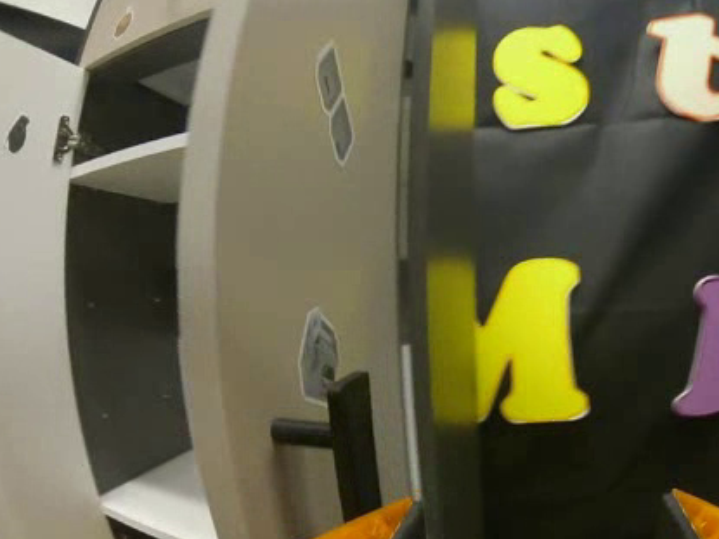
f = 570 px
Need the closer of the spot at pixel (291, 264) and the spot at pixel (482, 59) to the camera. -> The spot at pixel (291, 264)
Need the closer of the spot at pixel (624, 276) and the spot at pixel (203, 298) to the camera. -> The spot at pixel (203, 298)
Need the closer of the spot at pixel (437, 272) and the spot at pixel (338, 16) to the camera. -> The spot at pixel (338, 16)
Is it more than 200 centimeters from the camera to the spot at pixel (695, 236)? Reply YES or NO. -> NO
